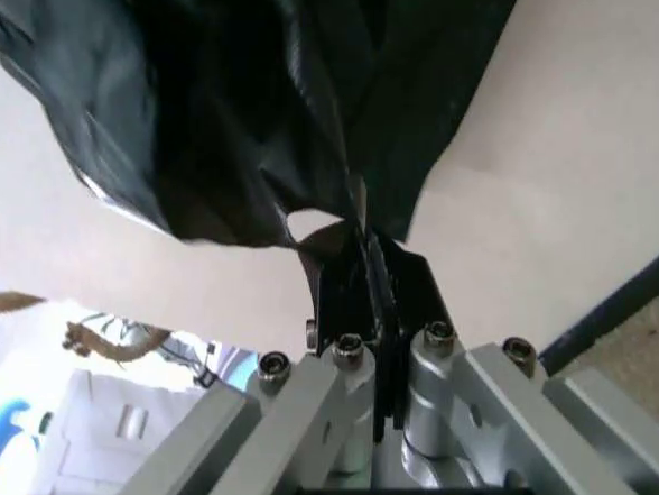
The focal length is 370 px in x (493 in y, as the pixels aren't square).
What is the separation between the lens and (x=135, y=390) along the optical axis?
3.845ft

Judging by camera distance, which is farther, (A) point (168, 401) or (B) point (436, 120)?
(A) point (168, 401)

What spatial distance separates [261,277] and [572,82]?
417mm

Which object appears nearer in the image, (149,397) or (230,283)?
(230,283)

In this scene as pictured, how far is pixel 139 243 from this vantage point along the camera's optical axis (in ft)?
1.66

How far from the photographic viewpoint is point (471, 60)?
11.52 inches

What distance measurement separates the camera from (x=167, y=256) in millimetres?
522

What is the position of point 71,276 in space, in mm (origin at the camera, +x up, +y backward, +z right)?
(-34, -555, -401)

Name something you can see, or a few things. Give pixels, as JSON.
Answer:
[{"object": "crinkled glossy black sheet", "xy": [251, 108]}]

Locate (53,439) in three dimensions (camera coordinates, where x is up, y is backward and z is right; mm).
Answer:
(-413, -1027, -794)

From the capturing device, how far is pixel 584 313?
0.56 metres

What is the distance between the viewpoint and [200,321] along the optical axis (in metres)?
0.63

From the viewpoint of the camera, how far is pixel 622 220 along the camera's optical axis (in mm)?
441

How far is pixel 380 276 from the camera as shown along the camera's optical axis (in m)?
0.12

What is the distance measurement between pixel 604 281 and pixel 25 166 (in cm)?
76.2

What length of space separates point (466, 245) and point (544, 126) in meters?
0.15

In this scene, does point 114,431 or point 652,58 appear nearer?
point 652,58

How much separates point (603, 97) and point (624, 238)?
0.613 feet
